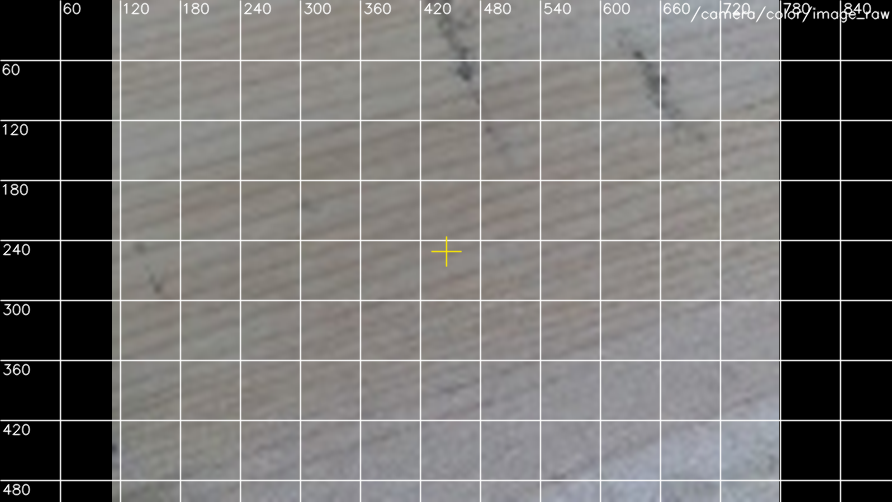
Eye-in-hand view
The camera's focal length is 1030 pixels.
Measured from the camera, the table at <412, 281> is 4.6 in away.
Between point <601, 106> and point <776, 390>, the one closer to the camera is point <776, 390>.
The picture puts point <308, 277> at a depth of 4.6 in.
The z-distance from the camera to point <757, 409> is 4.1 in.
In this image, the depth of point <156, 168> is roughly 5.0 in.
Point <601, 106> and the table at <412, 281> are 1.3 in apart.
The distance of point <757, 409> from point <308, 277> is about 2.0 in.
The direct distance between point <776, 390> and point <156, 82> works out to 3.3 in.
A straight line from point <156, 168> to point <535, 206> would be 1.8 in long.
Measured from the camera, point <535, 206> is 4.7 in away.
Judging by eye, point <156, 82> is 5.3 in from the camera.
